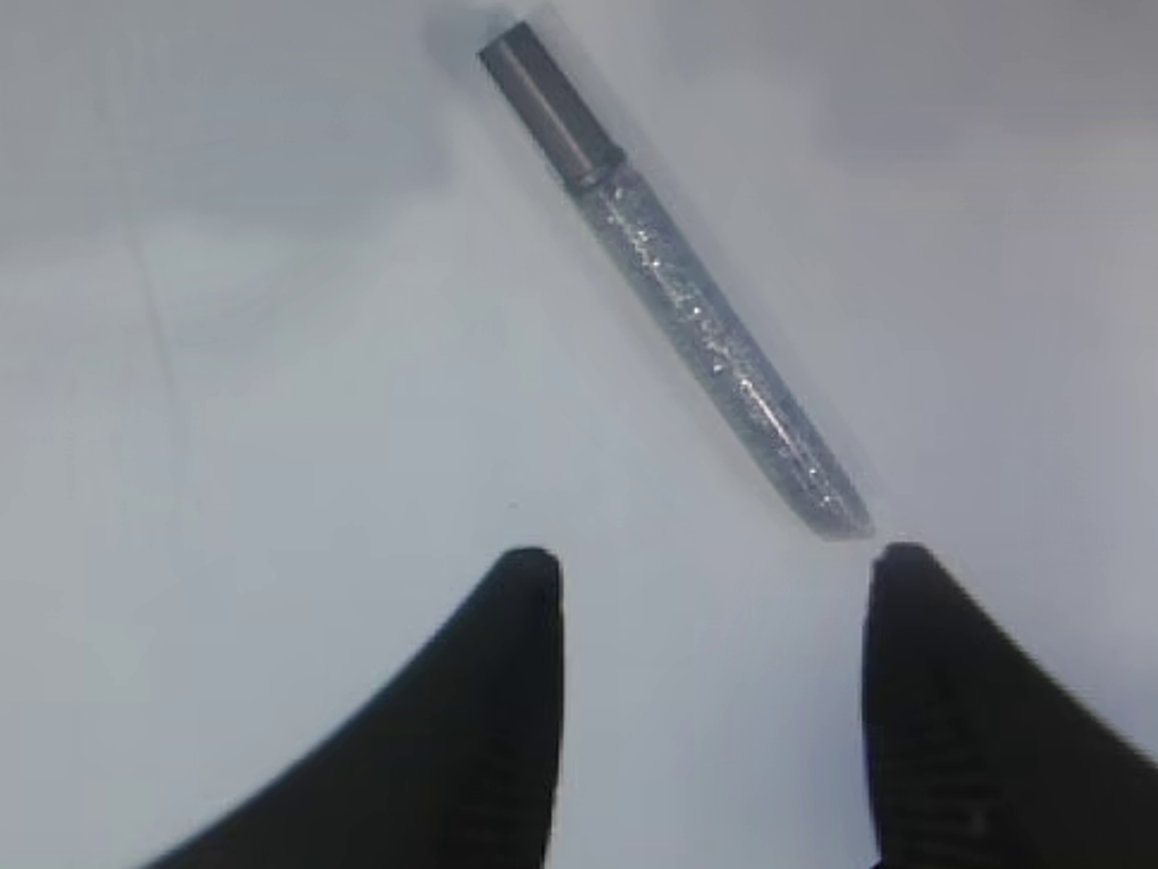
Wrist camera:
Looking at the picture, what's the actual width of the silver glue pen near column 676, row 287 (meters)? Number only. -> 0.015
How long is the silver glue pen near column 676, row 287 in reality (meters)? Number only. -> 0.127
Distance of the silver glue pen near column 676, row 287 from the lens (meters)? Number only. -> 0.236
